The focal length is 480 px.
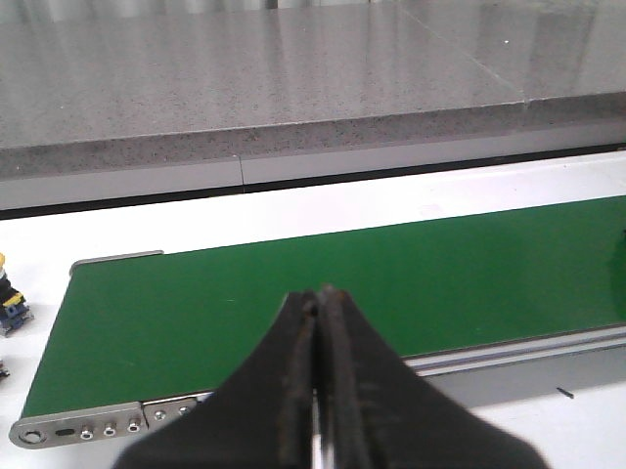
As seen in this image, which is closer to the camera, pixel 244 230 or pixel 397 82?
pixel 244 230

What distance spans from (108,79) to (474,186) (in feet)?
1.828

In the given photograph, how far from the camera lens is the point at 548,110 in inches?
24.81

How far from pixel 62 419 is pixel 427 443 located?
30.9 cm

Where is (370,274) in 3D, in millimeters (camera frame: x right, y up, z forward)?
(47, -52, 403)

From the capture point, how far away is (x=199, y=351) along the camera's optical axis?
0.342 metres

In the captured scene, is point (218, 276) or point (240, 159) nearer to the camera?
point (218, 276)

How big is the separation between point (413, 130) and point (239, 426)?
58.5 cm

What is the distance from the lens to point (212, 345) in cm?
34.6

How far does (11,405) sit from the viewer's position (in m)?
0.387

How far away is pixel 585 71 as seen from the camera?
2.317 feet

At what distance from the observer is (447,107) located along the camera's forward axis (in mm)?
610

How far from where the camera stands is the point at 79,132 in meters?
0.580

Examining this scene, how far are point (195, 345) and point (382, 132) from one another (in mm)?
374

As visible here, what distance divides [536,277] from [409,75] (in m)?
0.414

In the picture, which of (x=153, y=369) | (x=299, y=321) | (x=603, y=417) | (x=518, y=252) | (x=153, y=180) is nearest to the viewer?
(x=299, y=321)

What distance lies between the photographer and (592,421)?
0.359 metres

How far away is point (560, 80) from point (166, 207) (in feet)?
1.858

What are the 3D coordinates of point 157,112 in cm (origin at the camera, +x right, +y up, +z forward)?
(-20.1, 12.9, 62.1)

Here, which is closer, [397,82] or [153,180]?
[153,180]

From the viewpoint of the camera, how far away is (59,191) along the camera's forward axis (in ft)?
1.975

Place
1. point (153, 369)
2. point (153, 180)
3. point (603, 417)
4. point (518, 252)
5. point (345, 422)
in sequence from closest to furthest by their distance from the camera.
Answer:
point (345, 422), point (153, 369), point (603, 417), point (518, 252), point (153, 180)

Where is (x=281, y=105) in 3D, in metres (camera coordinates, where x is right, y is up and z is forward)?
(-0.043, 0.143, 0.636)
